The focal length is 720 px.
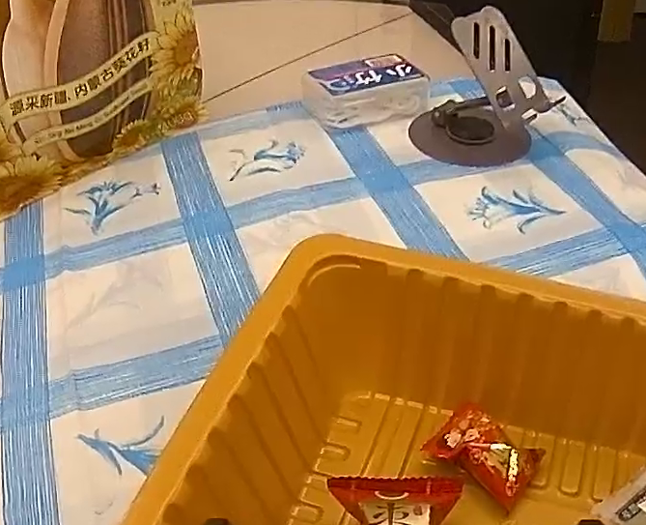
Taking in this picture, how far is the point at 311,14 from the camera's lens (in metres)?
0.71

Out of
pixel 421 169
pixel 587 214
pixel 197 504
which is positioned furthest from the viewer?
pixel 421 169

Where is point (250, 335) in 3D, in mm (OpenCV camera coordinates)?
(-28, 27, 272)

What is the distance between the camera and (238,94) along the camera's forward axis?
1.894ft

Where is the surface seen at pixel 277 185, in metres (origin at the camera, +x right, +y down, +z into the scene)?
(-0.030, -0.050, 0.467)

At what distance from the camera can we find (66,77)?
17.56 inches

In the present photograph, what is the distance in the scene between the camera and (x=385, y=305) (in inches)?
12.12

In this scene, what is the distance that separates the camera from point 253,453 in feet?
0.85

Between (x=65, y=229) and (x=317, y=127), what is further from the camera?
(x=317, y=127)

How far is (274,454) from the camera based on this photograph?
0.27 metres

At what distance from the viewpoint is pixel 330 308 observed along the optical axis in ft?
1.01

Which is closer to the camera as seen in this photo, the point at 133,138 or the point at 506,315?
the point at 506,315

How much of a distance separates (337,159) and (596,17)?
65.2cm

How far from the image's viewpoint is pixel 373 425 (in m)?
0.31

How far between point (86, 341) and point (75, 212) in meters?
0.13

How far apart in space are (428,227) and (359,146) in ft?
0.34

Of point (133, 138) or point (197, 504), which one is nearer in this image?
point (197, 504)

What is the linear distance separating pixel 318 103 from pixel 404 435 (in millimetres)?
291

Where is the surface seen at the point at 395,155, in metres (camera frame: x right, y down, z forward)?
(0.048, -0.074, 0.491)

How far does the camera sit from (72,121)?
46.6 cm

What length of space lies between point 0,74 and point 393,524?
0.35 m

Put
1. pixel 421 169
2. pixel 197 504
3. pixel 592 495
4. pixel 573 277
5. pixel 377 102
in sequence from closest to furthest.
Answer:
pixel 197 504 → pixel 592 495 → pixel 573 277 → pixel 421 169 → pixel 377 102

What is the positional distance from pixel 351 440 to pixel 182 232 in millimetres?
188
